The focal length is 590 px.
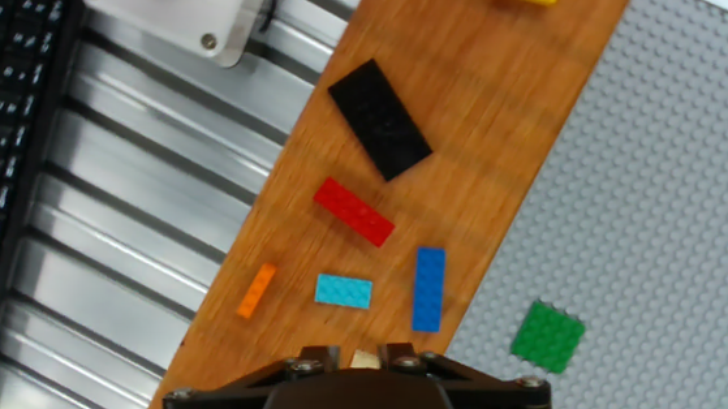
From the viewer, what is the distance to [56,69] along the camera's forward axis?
0.32 meters

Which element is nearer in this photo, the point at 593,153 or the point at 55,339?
the point at 593,153

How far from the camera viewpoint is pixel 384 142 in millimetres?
334

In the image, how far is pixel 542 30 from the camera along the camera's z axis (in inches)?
12.95

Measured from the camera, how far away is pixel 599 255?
0.34 metres

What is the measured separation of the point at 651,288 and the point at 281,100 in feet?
0.78

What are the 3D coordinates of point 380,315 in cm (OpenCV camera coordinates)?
(1.0, 6.6, 34.6)

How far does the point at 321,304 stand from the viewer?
347 millimetres

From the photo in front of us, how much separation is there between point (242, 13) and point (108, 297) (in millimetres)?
190

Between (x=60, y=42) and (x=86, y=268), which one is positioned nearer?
(x=60, y=42)

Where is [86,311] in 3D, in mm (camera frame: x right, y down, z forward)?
(-167, 65, 354)

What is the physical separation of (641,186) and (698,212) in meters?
0.04

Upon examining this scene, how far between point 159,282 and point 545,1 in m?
0.27

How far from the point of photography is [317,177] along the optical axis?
13.41 inches

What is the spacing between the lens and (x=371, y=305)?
346 millimetres

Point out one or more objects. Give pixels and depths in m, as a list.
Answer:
- baseplate (693, 196): 0.333 m

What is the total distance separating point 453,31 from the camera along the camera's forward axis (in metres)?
0.33

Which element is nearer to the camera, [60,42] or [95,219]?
[60,42]
